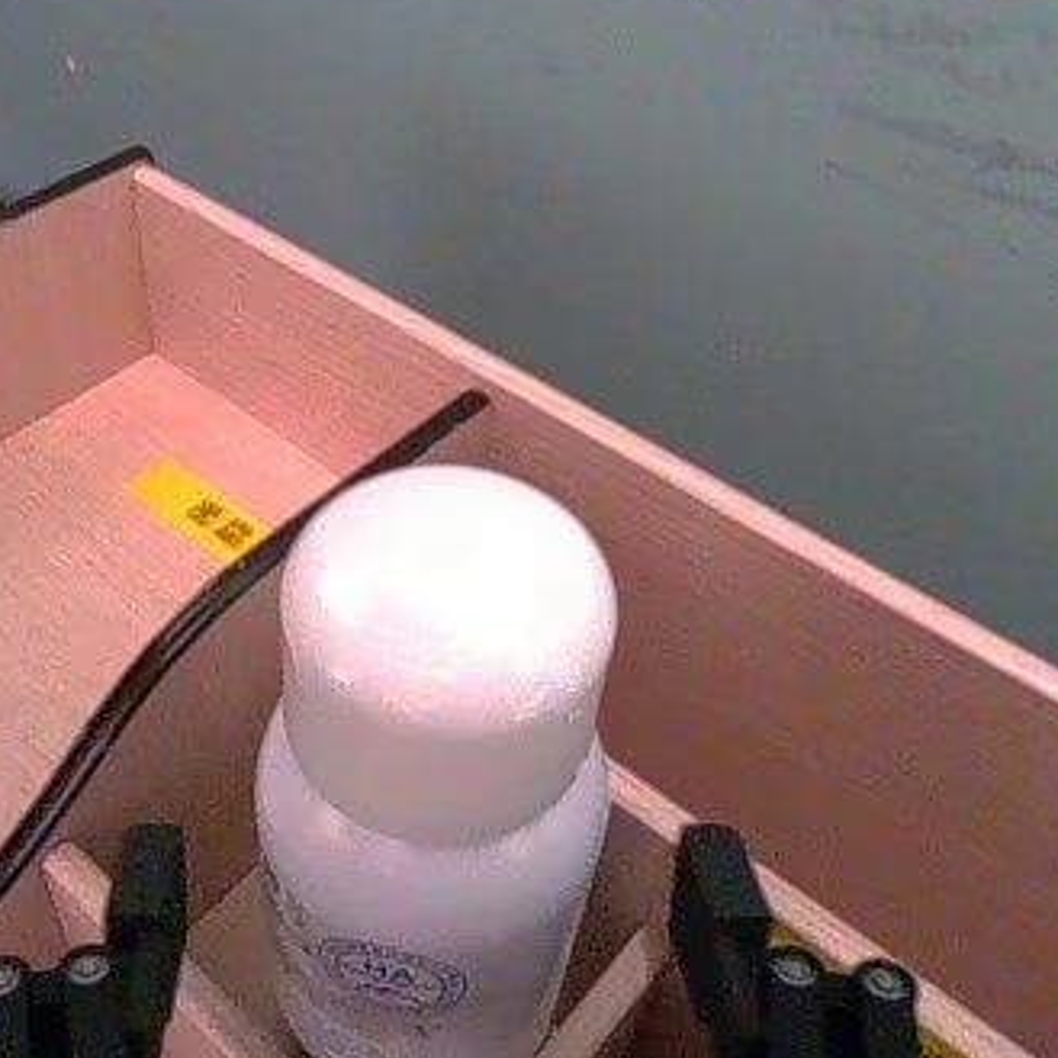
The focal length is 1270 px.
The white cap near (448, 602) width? 1.3 in
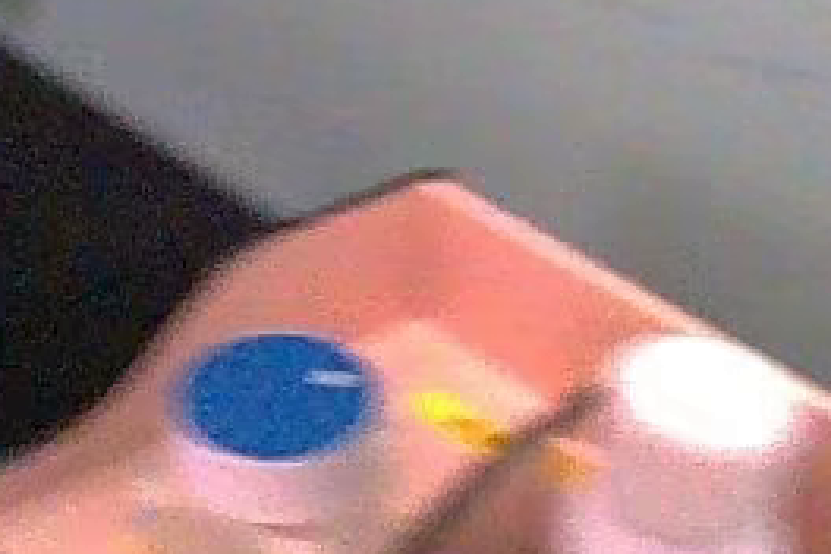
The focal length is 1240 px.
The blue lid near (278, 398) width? 1.9 in
